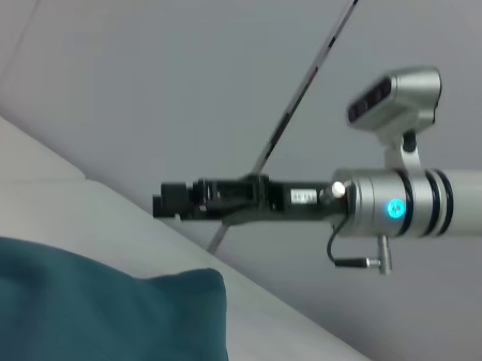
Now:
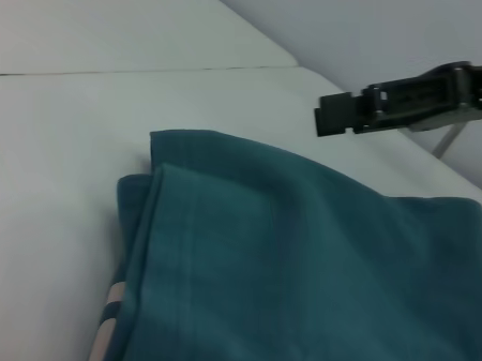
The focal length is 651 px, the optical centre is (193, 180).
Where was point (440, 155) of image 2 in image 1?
[214, 252]
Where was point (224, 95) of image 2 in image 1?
[5, 204]
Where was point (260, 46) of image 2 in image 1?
[49, 161]
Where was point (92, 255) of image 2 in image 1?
out of view
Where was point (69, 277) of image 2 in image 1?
out of view
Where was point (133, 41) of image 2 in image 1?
out of view
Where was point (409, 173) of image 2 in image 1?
[183, 266]
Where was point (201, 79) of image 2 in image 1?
out of view
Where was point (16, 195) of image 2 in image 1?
out of view
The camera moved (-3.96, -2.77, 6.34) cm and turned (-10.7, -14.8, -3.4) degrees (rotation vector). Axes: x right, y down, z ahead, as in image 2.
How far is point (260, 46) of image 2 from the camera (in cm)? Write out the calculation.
Match in image 1: (49, 161)
Lens distortion: small
With the camera's turn undone = (49, 161) rotated by (10.7, 14.8, 3.4) degrees = (224, 35)
Shift in x = 224 - 260 = -36 px
Pixels from centre = 224 - 193 = 31 px
Depth = (focal length * move right - pixels from centre * move ahead) / shift = (651 * (-3.96) - 31 * 6.34) / (-36) = (-2577.96 - 196.54) / (-36) = -2774.5 / (-36) = 77.1 cm
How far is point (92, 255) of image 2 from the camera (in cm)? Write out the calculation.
Match in image 1: out of view, so can't triangulate
Estimated depth: about 31.7 cm
